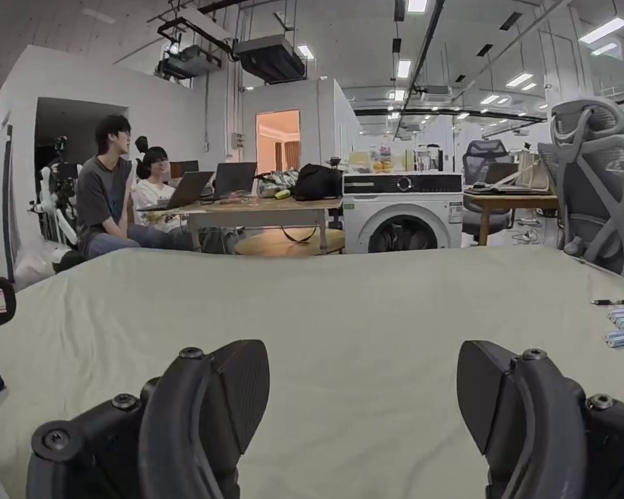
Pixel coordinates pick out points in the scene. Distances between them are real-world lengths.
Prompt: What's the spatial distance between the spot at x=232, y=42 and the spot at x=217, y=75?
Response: Approximately 91.7 cm

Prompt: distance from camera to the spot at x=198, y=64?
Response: Approximately 462.8 cm

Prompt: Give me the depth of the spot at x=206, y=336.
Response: Approximately 49.9 cm

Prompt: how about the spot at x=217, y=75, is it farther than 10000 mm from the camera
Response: No

